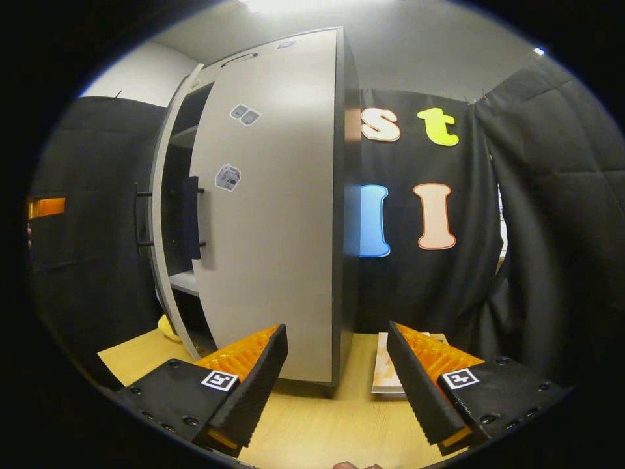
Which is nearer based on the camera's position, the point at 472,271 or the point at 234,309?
the point at 234,309

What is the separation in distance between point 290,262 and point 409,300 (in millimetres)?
685

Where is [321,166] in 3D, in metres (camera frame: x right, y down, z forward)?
(0.011, -0.108, 0.277)

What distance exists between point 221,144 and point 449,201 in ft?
2.75

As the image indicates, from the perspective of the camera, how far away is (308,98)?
0.854ft

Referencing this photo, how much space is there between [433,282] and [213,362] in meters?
0.87

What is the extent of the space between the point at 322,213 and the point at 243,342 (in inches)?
8.48

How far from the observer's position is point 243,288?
1.097ft

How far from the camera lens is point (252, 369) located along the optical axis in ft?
0.27

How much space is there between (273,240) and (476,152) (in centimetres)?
99.4

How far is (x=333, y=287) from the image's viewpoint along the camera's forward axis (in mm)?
301

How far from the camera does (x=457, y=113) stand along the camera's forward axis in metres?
0.70

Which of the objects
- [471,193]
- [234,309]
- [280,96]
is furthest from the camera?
[471,193]

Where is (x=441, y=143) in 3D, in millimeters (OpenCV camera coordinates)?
(570, -479, 725)

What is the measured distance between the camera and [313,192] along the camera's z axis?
28.4 centimetres

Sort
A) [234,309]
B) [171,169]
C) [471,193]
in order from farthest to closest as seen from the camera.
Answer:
[471,193], [171,169], [234,309]

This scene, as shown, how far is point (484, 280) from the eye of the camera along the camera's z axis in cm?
68.0

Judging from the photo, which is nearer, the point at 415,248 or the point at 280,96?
the point at 280,96

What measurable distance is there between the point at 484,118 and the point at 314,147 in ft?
3.30

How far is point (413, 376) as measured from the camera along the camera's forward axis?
7.6 cm

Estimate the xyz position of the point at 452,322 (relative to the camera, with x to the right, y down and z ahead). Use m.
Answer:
(0.646, 0.474, 0.727)

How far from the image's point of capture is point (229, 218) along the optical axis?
0.31m

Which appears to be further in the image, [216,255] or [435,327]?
[435,327]
